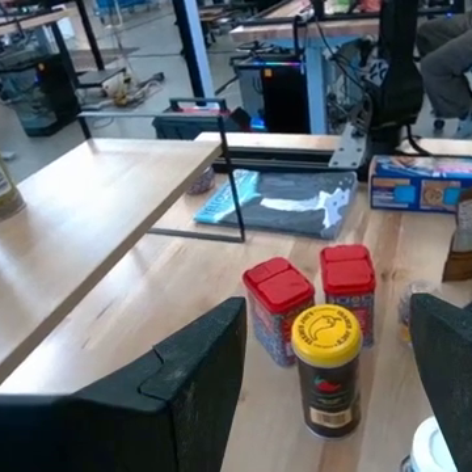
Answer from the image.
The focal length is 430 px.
- Could you tell me the width of the yellow-lidded jar (centimetres)? Digits only.
= 4.1
- Distance of the yellow-lidded jar from the lens (centimetres)? Digits only.
= 29.2
